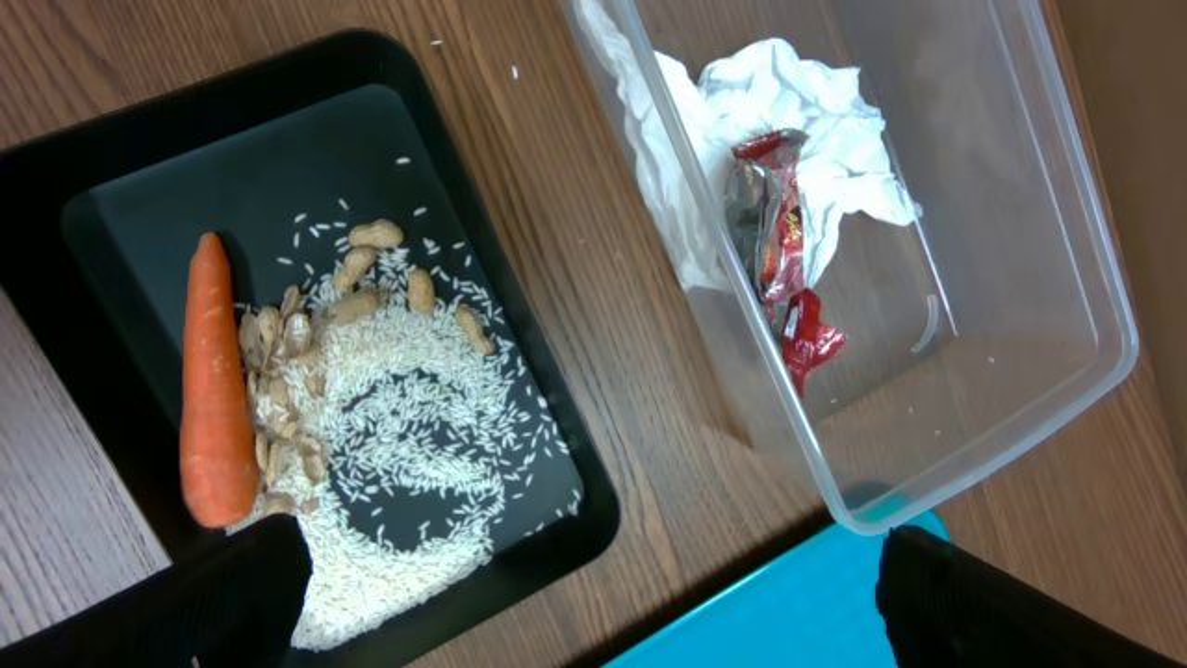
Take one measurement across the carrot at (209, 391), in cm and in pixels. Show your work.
True span ≈ 12.6 cm
Edge pixels: (195, 252), (224, 525)
Span in the image = √((224 - 195)² + (525 - 252)²) = 275 px
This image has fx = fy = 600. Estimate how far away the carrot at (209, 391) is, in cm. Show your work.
Depth = focal length × true span / span in the image = 600 × 12.6 / 275 = 27.5 cm
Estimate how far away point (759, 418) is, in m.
0.35
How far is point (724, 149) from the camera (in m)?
0.32
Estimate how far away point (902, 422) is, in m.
0.39
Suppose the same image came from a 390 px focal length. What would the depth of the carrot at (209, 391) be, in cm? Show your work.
Depth = focal length × true span / span in the image = 390 × 12.6 / 275 = 17.9 cm
